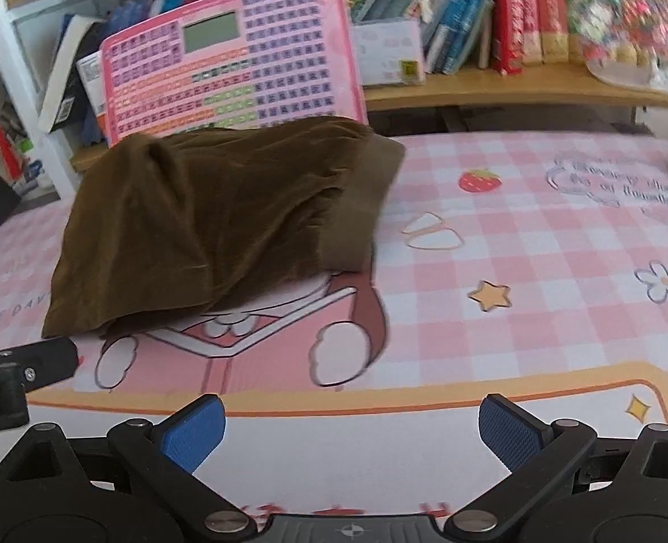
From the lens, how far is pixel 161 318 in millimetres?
289

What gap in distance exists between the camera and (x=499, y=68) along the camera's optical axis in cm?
45.1

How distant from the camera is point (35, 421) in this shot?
23.5 cm

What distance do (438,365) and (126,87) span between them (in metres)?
0.479

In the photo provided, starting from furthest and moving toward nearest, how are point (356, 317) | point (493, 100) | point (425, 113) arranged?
point (425, 113) → point (493, 100) → point (356, 317)

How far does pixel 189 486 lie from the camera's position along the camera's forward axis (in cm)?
6.3

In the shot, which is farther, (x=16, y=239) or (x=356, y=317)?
(x=16, y=239)

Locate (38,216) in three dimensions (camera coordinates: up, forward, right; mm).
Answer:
(93, 539, -462)

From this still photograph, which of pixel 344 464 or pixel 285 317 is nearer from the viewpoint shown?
pixel 344 464

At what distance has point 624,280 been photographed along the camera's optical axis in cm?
22.8

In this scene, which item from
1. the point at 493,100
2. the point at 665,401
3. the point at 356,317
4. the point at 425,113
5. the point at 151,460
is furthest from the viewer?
the point at 425,113

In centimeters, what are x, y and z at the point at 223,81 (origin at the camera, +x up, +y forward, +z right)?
(21.6, 43.3, -12.6)

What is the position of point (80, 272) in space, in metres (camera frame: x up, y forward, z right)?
(0.002, 0.281, -0.194)

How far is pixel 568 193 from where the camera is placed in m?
0.309

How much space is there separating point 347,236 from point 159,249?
11.7 cm

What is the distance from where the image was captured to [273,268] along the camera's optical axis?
0.899ft

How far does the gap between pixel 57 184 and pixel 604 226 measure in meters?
0.693

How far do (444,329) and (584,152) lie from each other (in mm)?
273

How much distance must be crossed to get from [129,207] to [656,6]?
56.5cm

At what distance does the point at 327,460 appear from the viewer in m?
0.186

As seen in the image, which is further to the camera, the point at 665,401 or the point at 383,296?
the point at 383,296

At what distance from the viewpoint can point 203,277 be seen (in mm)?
226

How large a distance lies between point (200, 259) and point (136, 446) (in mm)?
157
